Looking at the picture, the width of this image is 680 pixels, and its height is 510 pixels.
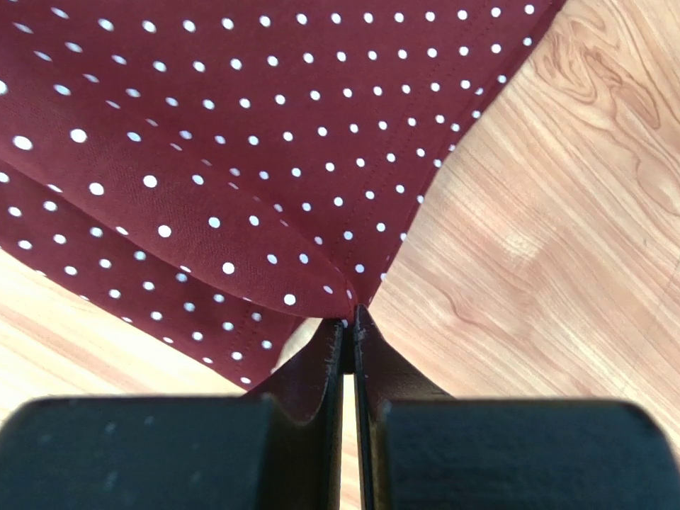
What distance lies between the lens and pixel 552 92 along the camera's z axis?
0.642 feet

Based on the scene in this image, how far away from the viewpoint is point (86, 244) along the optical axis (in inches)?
7.29

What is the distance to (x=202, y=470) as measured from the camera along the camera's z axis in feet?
0.101

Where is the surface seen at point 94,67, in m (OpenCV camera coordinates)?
(-0.089, -0.068, 0.167)

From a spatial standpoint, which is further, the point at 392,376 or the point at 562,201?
the point at 562,201

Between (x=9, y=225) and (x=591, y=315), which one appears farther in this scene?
(x=591, y=315)

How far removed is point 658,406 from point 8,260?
1.155ft

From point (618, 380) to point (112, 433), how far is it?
29.3cm

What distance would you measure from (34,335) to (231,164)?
118 millimetres

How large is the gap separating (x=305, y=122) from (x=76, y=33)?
87mm

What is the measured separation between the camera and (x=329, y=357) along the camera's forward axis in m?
0.096

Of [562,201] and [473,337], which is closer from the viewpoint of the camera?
[562,201]

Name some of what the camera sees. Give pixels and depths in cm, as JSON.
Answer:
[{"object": "cloth", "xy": [224, 149], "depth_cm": 18.2}]

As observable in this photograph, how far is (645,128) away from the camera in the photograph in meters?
0.207

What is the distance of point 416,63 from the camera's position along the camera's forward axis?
18.2cm

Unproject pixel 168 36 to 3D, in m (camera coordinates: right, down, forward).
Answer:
(-0.063, -0.080, 0.168)

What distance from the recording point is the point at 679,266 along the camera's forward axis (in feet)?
0.776

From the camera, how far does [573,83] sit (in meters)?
0.196
